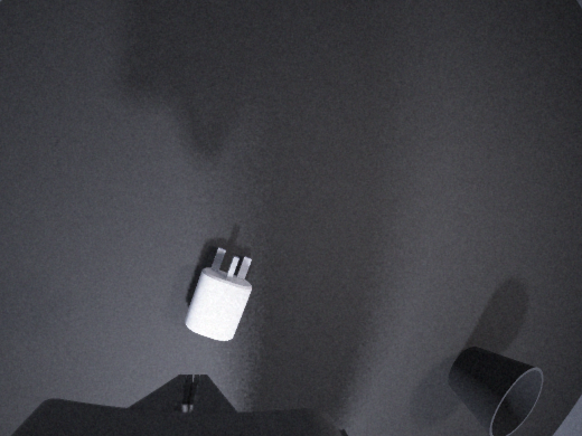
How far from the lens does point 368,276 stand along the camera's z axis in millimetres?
293

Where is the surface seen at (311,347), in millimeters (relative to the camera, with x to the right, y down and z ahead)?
(23, 117, 285)

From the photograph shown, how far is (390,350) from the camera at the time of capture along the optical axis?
0.304m

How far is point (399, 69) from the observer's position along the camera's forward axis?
29.4cm

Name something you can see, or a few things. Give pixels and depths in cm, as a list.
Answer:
- cup (489, 387): 25.6 cm
- charger (219, 299): 22.9 cm

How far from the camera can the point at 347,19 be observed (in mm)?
281

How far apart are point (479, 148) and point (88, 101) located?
0.394 meters

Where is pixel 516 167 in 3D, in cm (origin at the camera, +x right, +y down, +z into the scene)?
(28.2, -6.2, 33.6)

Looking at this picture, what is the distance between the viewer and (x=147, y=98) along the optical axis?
0.243 metres

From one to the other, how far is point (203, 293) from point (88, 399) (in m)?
0.177

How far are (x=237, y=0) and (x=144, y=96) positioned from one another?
0.421 feet

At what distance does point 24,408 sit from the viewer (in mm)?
220

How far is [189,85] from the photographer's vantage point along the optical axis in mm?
250

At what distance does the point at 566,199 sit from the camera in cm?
36.9

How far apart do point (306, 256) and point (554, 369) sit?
0.513 m
